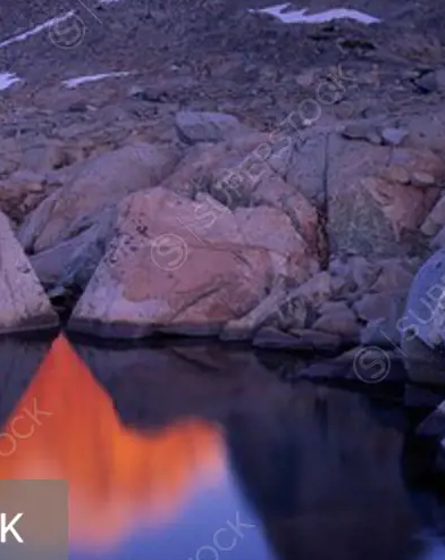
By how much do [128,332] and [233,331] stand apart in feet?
4.16

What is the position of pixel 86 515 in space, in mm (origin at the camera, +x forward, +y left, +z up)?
(10350, 1096, -1886)

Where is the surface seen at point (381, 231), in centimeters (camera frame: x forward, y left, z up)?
(1668, -207, 64)

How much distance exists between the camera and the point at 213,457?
1203 centimetres

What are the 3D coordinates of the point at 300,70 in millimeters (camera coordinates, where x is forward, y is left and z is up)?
(40531, -2508, 6699)

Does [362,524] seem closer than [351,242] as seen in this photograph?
Yes

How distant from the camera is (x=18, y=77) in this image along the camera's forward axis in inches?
1796

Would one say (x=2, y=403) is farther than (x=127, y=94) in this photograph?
No

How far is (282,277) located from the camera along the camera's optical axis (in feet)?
52.4

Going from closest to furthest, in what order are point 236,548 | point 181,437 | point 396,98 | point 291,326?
point 236,548 → point 181,437 → point 291,326 → point 396,98

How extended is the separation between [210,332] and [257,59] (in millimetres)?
27722

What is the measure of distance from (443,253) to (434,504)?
11.4 ft

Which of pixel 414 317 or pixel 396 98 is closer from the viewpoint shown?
pixel 414 317

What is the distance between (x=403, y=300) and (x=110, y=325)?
356 centimetres

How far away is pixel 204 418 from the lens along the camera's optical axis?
13060 mm

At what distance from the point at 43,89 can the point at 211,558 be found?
34.4m

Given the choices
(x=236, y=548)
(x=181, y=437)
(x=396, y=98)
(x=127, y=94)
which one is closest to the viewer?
(x=236, y=548)

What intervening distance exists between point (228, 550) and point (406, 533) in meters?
1.43

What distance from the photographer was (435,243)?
1542 centimetres

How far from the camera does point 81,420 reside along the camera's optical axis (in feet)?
42.7

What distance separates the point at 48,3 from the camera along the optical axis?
177 feet

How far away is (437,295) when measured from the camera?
12726 mm

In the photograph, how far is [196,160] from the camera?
733 inches
